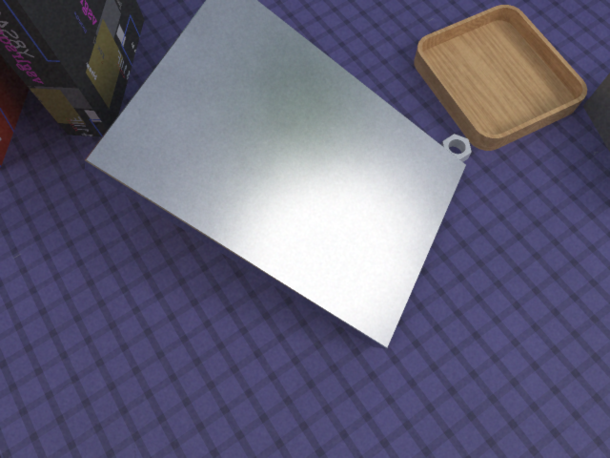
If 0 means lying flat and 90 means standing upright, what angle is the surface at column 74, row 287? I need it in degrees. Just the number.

0

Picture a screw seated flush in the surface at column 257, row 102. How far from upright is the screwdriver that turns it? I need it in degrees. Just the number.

27

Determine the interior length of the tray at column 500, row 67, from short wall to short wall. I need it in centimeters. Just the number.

8.4

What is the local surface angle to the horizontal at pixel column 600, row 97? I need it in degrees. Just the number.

90

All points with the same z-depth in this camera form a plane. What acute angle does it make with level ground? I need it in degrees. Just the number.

23

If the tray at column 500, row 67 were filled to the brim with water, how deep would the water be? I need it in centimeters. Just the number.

1.1

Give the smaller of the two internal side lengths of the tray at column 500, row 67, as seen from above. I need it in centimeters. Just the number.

7.5

